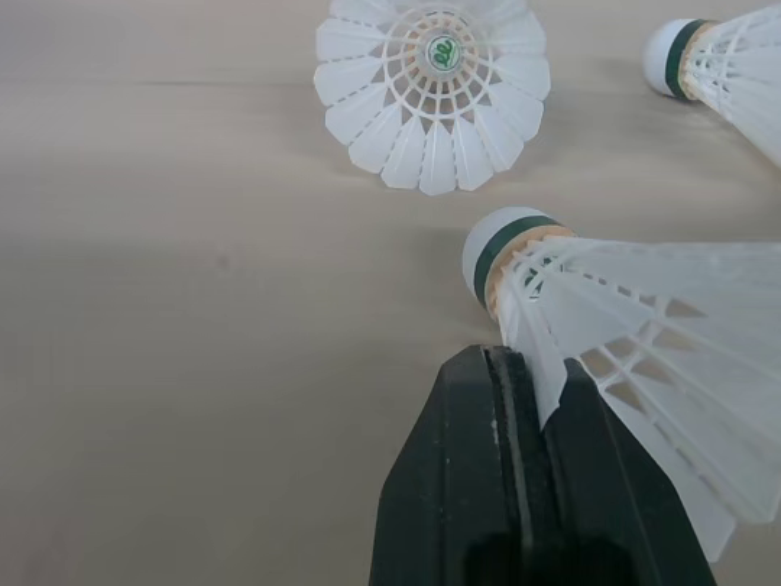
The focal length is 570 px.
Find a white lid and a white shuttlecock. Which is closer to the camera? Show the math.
White lid: pixel (661, 41), depth ≈ 20.6 cm
White shuttlecock: pixel (433, 75), depth ≈ 16.8 cm
Compare the depths: 16.8 < 20.6
Closer: white shuttlecock
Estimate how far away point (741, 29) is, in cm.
18.1
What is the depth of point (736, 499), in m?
0.101
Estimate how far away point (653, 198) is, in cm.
18.3
